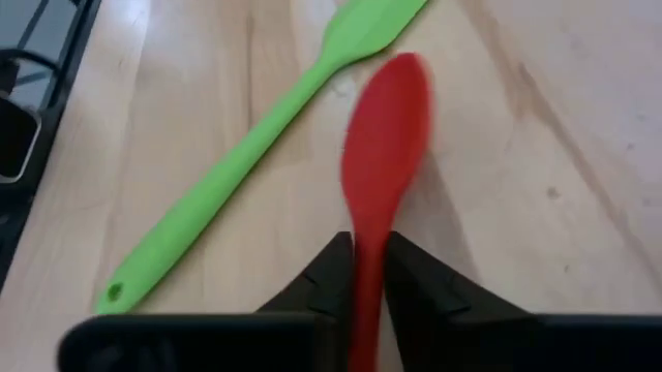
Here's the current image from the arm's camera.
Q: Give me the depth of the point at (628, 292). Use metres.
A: 0.100 metres
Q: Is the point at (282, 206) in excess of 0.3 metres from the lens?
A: no
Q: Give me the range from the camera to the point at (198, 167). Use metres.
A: 0.132 metres
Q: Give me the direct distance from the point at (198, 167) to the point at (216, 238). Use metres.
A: 0.031 metres
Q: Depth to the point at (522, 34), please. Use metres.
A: 0.145 metres
